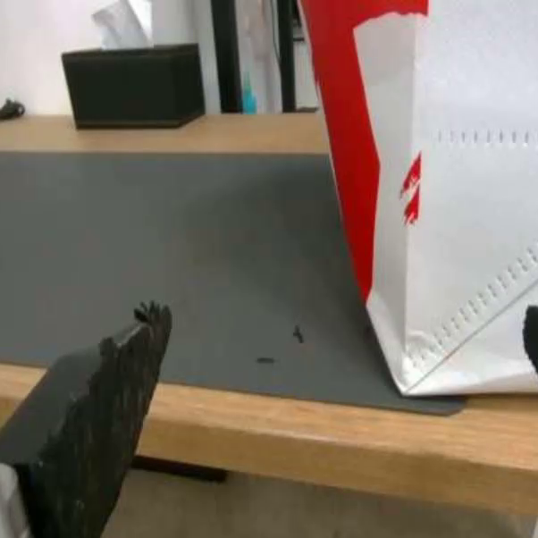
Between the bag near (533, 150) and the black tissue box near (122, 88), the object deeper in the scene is the black tissue box.
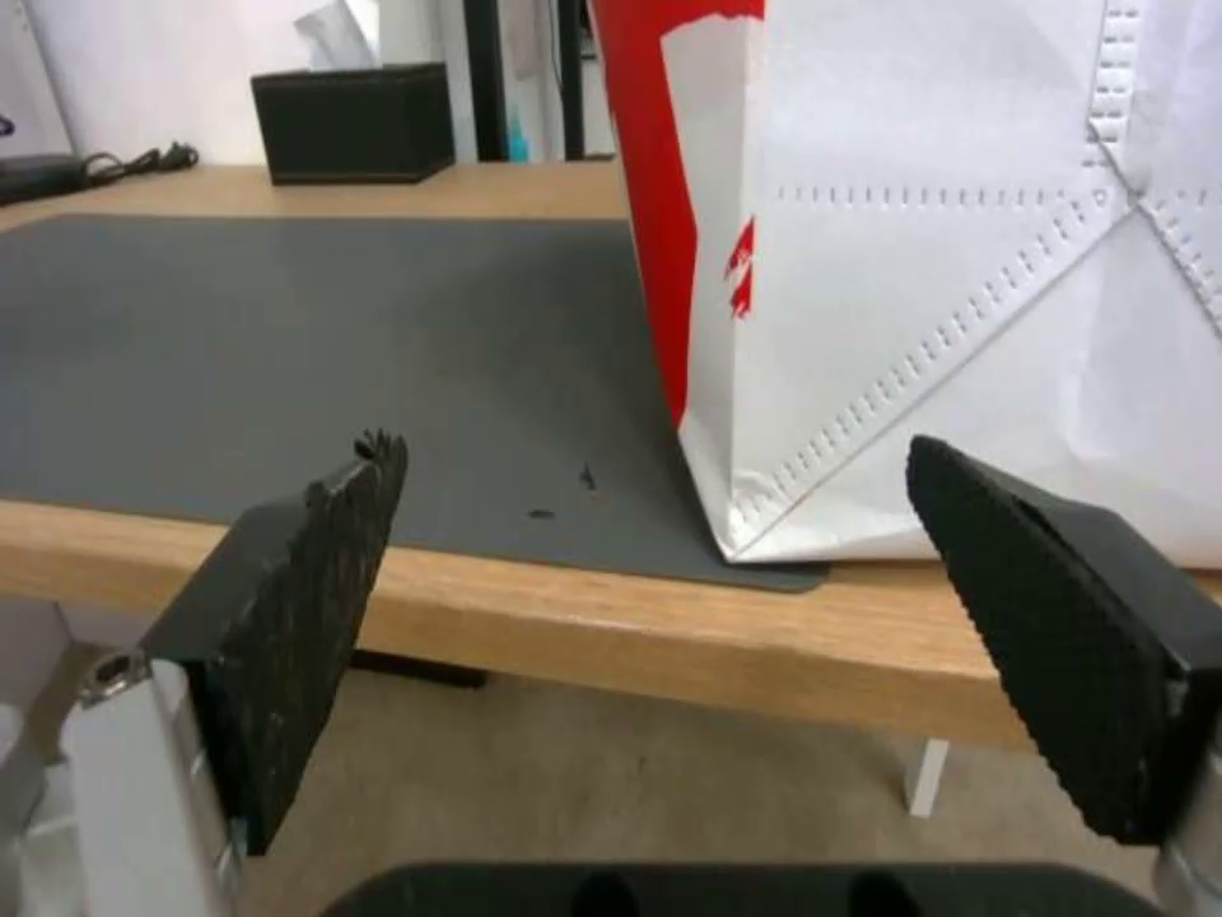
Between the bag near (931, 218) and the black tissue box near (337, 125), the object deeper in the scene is the black tissue box.
